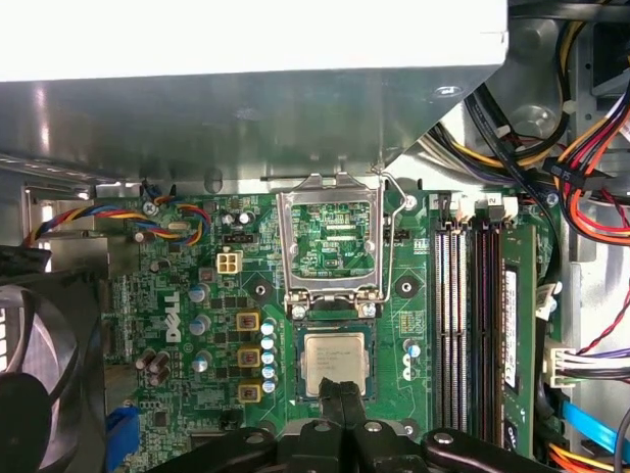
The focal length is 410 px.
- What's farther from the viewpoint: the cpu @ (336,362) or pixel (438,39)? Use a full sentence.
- Between the cpu @ (336,362) and pixel (438,39), the one lying at greater depth is the cpu @ (336,362).
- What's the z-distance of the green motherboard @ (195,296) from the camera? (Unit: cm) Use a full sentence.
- The depth of the green motherboard @ (195,296) is 20.3 cm.
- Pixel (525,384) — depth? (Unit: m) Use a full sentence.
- The distance between the lens and pixel (525,384) is 0.175 m.
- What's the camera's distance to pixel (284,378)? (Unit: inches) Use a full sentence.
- Pixel (284,378) appears at a camera distance of 8.3 in.
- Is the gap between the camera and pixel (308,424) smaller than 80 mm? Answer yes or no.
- no
